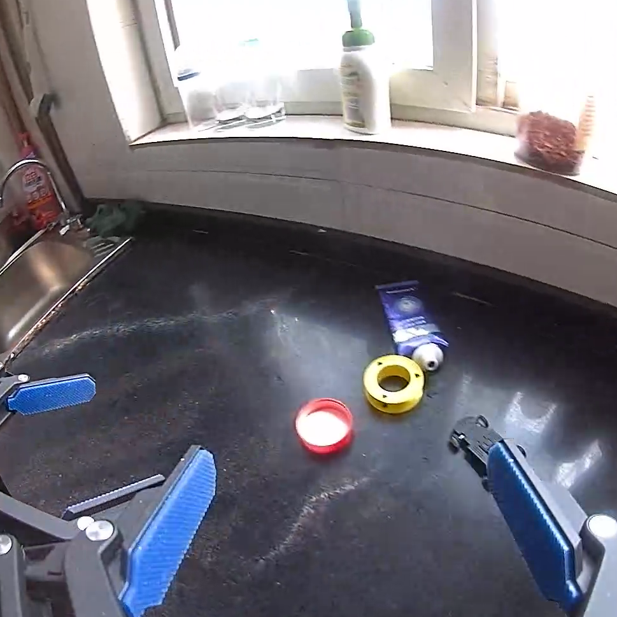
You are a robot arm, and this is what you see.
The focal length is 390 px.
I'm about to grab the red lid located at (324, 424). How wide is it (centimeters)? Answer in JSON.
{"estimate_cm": 5.3}
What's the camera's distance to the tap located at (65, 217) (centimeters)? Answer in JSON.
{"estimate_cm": 71.0}
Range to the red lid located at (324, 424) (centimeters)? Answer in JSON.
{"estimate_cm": 35.9}
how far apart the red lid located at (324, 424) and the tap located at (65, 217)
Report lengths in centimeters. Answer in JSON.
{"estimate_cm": 83.9}
